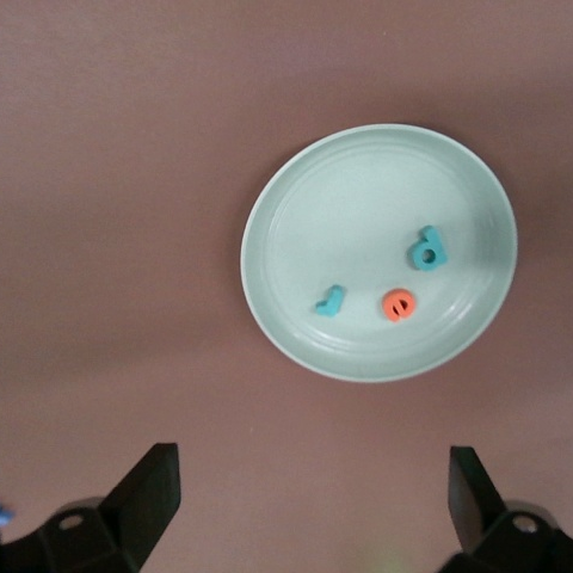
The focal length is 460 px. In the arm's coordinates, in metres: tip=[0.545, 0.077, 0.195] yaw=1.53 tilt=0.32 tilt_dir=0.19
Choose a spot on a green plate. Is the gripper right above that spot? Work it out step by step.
Green plate: pixel (324, 215)
Going straight down, the gripper lands at: (311, 258)
Error right in the picture ≈ 0.011 m
Error up in the picture ≈ 0.032 m
Picture right, in the arm's axes = (cos(yaw), sin(yaw)) = (cos(1.53), sin(1.53)) = (0.041, 0.999)
Picture up, in the arm's axes = (-sin(yaw), cos(yaw)) = (-0.999, 0.041)
Move = error right × picture right + error up × picture up = 0.011 × (0.041, 0.999) + 0.032 × (-0.999, 0.041) = (-0.032, 0.012) m
Goal = tip + move = (0.545, 0.077) + (-0.032, 0.012) = (0.513, 0.089) m
Distance to move = √((-0.032)² + 0.012²) = 0.034 m
Lined up (within 0.02 m)? 0.034 ≥ 0.02, so no
